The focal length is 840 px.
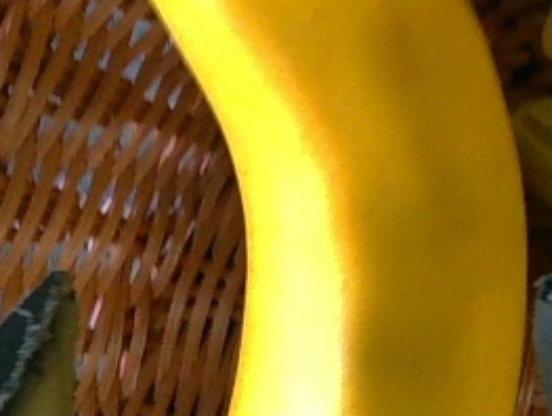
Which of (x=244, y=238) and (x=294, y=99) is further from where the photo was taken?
(x=244, y=238)

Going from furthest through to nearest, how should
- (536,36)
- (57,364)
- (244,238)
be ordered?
1. (244,238)
2. (536,36)
3. (57,364)

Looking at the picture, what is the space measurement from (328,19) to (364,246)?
2.8 centimetres

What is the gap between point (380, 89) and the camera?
102mm

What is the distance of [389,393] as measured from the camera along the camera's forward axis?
0.103m

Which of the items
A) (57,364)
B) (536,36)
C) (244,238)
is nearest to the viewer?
(57,364)

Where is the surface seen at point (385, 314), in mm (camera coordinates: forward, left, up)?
(102, -13, -12)

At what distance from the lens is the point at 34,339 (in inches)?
3.52

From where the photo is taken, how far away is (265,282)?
0.358 ft

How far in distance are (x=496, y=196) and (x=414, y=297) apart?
0.69 inches

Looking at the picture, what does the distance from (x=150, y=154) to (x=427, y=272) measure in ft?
0.240

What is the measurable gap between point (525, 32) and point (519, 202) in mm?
46

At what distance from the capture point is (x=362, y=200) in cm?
10.2

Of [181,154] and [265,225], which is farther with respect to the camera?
[181,154]

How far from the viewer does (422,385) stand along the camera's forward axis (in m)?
0.104

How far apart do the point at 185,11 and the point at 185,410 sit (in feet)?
0.311

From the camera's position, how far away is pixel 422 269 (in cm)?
10.3

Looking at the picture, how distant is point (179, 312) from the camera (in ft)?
0.567

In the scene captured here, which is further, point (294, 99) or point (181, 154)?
point (181, 154)

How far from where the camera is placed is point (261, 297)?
4.34 inches

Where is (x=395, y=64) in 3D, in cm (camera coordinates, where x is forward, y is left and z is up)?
(10.2, -1.5, 1.8)

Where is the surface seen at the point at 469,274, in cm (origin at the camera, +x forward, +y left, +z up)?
(10.6, -2.4, -0.8)

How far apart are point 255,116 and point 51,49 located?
5.2 centimetres
